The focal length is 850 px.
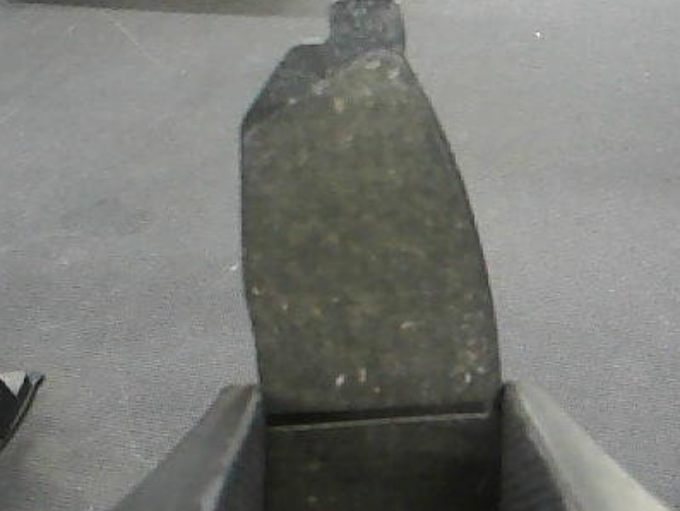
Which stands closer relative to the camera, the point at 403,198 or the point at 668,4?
the point at 403,198

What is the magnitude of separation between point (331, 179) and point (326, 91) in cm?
1.2

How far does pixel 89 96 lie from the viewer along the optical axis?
800 mm

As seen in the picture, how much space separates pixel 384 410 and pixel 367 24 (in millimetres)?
54

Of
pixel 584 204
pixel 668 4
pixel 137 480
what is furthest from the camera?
pixel 668 4

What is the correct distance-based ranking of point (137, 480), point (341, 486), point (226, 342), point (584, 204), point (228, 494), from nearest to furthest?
1. point (228, 494)
2. point (341, 486)
3. point (137, 480)
4. point (226, 342)
5. point (584, 204)

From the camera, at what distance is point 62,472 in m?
0.446

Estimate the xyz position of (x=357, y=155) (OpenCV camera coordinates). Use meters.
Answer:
(0.002, -0.014, 0.116)

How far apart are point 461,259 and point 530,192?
0.501 metres

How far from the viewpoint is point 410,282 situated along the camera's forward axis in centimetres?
11.7

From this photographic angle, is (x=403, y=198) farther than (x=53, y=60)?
No

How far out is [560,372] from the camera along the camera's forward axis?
1.506 feet

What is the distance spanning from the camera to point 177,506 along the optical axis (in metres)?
0.090

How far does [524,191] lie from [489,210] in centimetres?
3.5

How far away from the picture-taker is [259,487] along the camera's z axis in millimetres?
115

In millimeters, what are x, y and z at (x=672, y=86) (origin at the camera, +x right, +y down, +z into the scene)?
(281, -143, 705)

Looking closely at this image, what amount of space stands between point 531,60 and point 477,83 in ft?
0.220

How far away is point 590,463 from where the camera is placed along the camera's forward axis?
0.319 feet

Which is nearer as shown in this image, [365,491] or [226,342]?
[365,491]

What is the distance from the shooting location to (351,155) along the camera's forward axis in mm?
116

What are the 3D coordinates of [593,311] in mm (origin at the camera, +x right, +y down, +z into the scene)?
(150, 33, 495)

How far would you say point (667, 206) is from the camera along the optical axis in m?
0.571

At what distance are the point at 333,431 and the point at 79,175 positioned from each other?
61.0 cm
